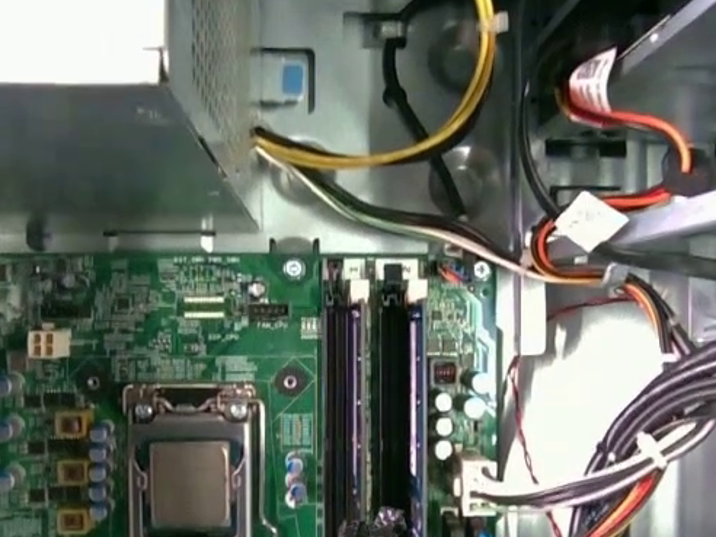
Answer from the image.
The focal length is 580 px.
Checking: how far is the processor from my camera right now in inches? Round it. 8
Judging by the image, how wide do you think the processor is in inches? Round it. 1
